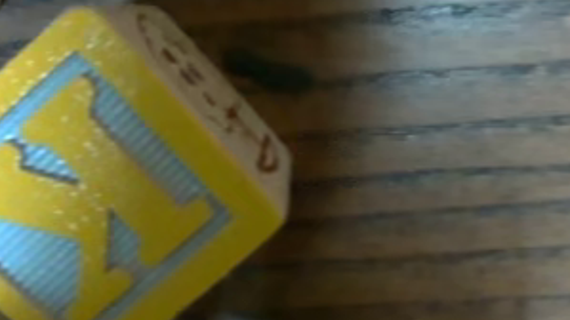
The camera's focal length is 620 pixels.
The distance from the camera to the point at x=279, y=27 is 9.3cm.
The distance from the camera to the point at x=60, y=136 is 6.6cm.
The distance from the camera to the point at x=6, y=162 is 6.6cm.
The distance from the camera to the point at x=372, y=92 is 9.5cm.
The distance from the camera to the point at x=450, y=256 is 10.1cm.
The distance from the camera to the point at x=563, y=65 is 9.3cm.
